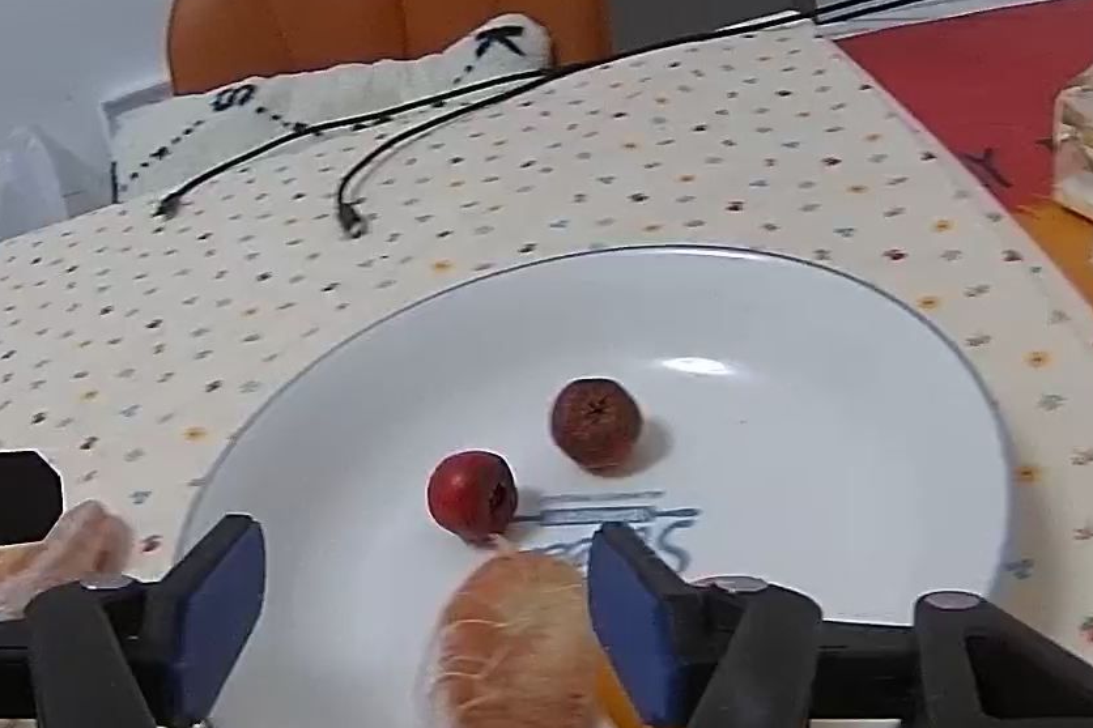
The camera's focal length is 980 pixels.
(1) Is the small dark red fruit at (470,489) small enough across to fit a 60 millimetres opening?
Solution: yep
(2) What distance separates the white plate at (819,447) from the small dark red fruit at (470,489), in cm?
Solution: It's about 9.5 centimetres.
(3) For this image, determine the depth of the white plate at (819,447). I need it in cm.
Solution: Depth: 24.5 centimetres.
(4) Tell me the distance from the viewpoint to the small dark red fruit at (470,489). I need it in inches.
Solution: 10.2 inches.
